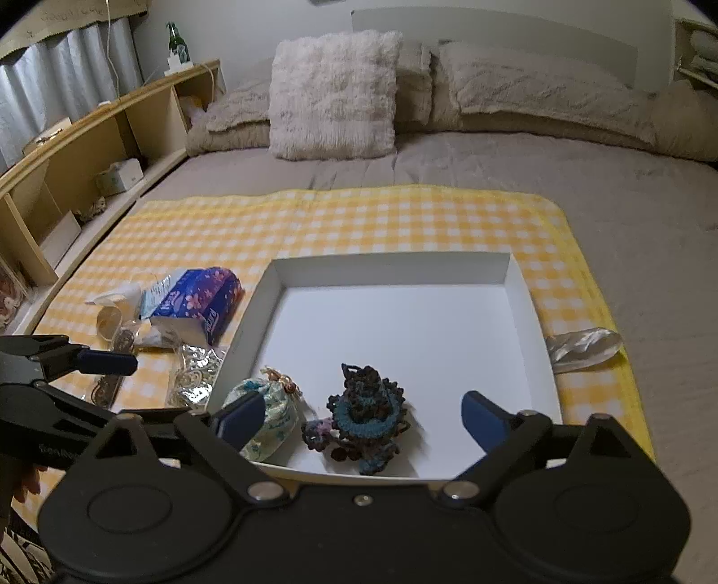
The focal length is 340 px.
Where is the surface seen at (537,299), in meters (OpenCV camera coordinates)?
(0.223, -0.016, 0.394)

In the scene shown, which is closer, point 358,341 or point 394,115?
point 358,341

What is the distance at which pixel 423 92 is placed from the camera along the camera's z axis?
0.786 metres

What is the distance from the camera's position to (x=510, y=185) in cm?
59.8

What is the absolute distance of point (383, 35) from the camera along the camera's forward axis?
2.082 feet

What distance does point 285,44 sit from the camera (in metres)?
0.699

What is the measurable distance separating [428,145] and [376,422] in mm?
740

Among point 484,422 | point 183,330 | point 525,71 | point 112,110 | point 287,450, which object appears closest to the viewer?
point 484,422

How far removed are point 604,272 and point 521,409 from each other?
28.1 cm

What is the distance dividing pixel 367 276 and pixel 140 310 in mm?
364

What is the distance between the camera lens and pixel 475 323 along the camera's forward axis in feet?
1.241

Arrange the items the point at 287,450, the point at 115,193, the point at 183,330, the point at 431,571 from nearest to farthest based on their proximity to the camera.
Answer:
1. the point at 431,571
2. the point at 287,450
3. the point at 183,330
4. the point at 115,193

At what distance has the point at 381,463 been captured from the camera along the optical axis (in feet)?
0.823

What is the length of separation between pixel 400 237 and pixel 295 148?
18.28 inches

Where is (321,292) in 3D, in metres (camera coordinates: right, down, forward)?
(-0.059, -0.026, 0.445)

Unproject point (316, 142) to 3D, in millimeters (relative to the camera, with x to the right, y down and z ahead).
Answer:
(-121, -417, 747)

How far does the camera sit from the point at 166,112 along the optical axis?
0.847 meters

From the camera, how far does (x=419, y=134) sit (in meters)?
0.843

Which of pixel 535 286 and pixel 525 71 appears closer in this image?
pixel 535 286

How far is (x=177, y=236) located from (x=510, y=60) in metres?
1.040

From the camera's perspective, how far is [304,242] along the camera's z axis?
0.539 metres

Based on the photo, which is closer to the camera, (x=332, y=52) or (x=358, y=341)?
(x=358, y=341)

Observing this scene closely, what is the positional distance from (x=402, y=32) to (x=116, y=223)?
1.124 m
